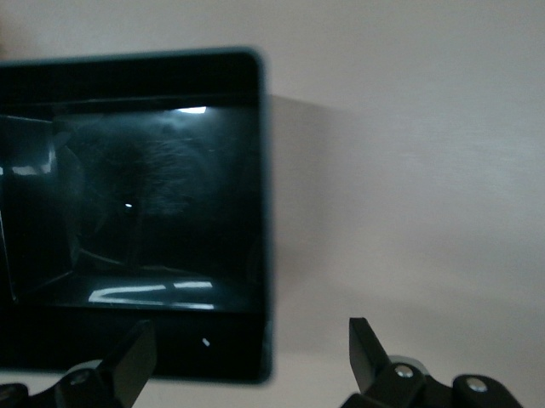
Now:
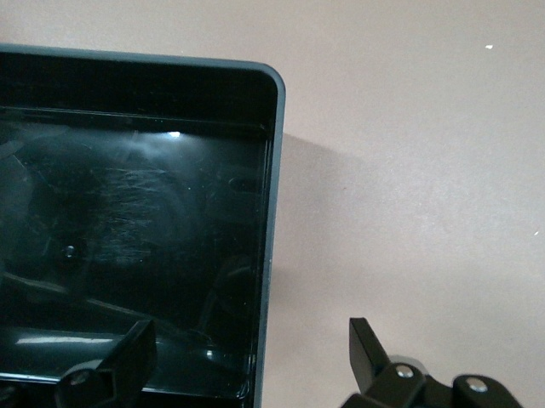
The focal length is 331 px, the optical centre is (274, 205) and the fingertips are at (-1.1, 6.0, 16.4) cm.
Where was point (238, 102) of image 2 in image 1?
[238, 76]
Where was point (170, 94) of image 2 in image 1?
[185, 77]
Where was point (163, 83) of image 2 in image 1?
[180, 70]
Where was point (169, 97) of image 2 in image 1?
[184, 79]
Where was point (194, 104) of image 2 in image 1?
[206, 82]
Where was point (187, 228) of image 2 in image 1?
[214, 182]
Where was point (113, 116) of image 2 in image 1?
[144, 99]
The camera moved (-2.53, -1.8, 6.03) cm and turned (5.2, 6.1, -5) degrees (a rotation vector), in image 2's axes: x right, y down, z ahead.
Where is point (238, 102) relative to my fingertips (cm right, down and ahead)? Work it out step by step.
Match in image 1: (238, 76)
Lens distortion: small
Without the rotation = (238, 76) rotated by (-5.2, -6.1, 5) degrees = (214, 104)
Parallax in x = 214 - 238 = -24 px
Pixels from centre = 214 - 274 = -60 px
Depth = (focal length · move right - pixels from centre · move ahead) / parallax = (331 · (-2.53) - (-60) · 6.03) / (-24) = (-837.43 - (-361.8)) / (-24) = -475.63 / (-24) = 19.8 cm
Right of the camera = (x - centre x) · depth / focal length = (238 - 274) · 19.8 / 331 = -2.2 cm
Down from the camera = (y - centre y) · depth / focal length = (102 - 205) · 19.8 / 331 = -6.2 cm
Offset = (right, down, depth) - fingertips = (-2.2, -6.2, 19.8) - (-1.1, 6.0, 16.4) = (-1.1, -12.2, 3.4) cm
If I closed now, would that point be between the fingertips? no
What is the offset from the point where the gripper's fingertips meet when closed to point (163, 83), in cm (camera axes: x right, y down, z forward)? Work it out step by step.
Match in image 1: (180, 70)
Lens distortion: small
Without the rotation = (180, 70) rotated by (-5.2, -6.1, 5) degrees = (156, 91)
Parallax in y = 91 - 83 = 8 px, too small to triangulate
Depth by eye ≈ 17.5 cm
Right of the camera = (x - centre x) · depth / focal length = (163 - 274) · 17.5 / 331 = -5.9 cm
Down from the camera = (y - centre y) · depth / focal length = (83 - 205) · 17.5 / 331 = -6.5 cm
Offset = (right, down, depth) - fingertips = (-5.9, -6.5, 17.5) - (-1.1, 6.0, 16.4) = (-4.8, -12.5, 1.1) cm
If I closed now, would that point be between the fingertips? no
